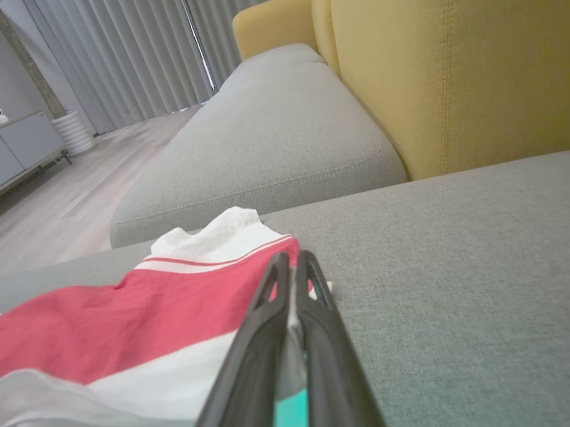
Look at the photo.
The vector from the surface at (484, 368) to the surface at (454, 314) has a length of 3.4 cm.
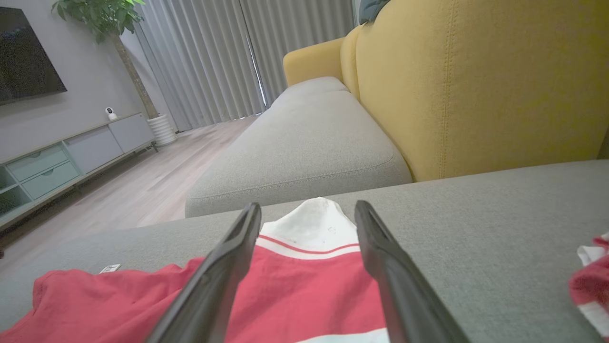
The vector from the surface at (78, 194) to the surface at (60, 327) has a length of 268.9 cm.
